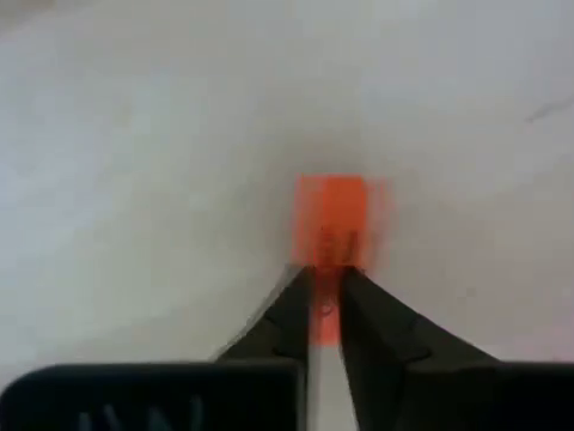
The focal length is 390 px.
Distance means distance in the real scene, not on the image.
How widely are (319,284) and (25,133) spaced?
0.095 m

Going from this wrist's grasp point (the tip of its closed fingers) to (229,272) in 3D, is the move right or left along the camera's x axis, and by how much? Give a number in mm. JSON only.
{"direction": "left", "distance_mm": 28}

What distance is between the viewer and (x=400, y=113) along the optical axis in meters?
0.109

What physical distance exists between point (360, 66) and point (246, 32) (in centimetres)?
3.2

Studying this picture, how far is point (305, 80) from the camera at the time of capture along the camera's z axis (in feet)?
0.353

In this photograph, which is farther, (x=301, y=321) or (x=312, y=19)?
(x=312, y=19)

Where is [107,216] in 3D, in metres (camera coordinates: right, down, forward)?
(-0.054, 0.000, 0.115)

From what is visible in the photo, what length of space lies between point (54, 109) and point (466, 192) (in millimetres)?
121

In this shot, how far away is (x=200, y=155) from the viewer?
112mm

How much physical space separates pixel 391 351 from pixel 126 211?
0.087 metres

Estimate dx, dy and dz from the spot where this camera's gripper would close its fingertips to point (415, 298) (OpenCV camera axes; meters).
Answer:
(0.029, 0.006, 0.010)

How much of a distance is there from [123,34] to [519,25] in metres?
0.108

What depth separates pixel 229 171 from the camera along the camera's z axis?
0.112m

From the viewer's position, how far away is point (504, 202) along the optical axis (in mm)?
114

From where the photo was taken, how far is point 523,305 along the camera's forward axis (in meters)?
0.120

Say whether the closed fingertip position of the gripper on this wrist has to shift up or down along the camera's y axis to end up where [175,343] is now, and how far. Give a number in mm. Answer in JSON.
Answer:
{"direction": "down", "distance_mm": 20}

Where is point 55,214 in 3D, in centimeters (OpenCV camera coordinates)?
(-6.9, 0.0, 11.5)

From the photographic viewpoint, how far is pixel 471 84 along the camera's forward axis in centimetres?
10.8

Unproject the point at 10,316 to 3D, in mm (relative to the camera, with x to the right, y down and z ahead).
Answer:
(-88, 32, 121)

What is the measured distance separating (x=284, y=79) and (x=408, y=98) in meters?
0.035

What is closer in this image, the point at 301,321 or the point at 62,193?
the point at 301,321

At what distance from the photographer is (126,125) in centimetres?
11.0

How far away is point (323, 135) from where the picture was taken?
4.35 inches

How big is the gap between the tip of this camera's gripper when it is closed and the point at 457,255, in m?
0.043

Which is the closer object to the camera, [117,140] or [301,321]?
[301,321]
